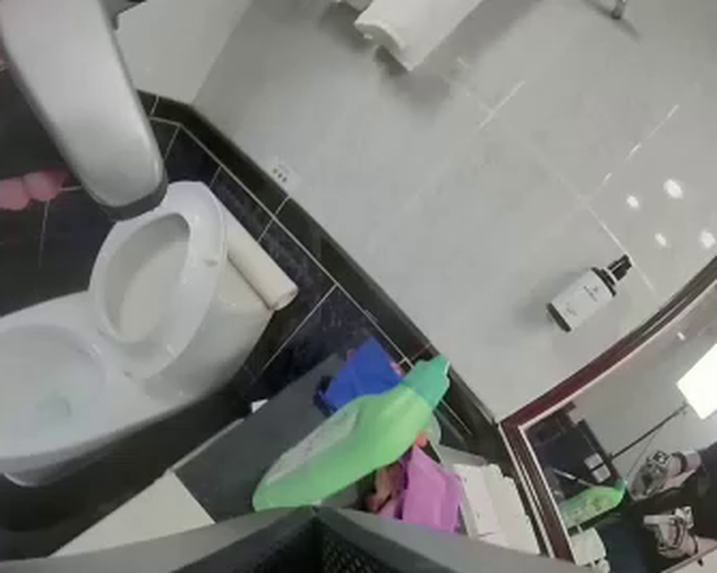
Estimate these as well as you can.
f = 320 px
I want to know how far the spot at pixel [448, 341] is from the camera. Answer in millimeters. Leave out the unit.
658
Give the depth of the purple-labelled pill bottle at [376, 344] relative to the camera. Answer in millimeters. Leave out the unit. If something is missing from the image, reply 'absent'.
absent
Tell me the distance between the toilet at [24, 398] and the spot at pixel [219, 347]. Answer in millimeters. Leave out the unit. If something is missing from the image, reply 'absent'.
577
